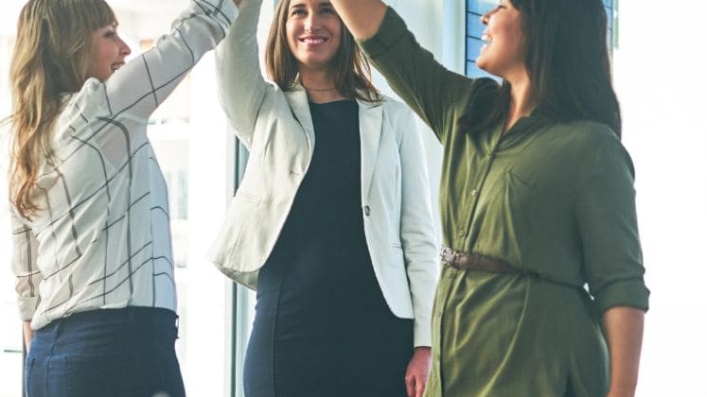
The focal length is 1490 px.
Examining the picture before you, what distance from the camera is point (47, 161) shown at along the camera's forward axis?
2828mm

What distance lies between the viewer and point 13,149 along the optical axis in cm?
288

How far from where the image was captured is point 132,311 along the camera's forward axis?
9.29 ft

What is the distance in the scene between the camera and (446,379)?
9.56 ft

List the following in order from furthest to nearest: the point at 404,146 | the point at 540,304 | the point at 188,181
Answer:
the point at 188,181
the point at 404,146
the point at 540,304

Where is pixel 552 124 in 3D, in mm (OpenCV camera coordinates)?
(379, -141, 2855)

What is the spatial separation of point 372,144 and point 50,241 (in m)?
0.89

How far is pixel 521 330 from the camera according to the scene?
2773 millimetres

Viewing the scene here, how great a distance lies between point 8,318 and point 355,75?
126cm

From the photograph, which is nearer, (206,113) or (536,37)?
(536,37)

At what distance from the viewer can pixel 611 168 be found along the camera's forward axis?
279 centimetres

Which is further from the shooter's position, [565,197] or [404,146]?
[404,146]

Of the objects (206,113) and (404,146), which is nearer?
(404,146)

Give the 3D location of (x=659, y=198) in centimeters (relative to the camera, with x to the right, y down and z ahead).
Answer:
(110, 0, 538)

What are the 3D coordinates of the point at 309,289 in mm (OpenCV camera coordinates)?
(-100, 206, 3343)

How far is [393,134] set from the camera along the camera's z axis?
11.6 ft

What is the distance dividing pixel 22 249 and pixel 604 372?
3.82ft

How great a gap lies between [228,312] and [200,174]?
18.8 inches

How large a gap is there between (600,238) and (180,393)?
2.85 feet

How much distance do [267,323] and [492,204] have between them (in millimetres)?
743

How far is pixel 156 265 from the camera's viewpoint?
290 cm

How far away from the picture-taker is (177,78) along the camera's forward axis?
2863 millimetres

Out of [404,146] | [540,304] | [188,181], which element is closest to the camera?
[540,304]
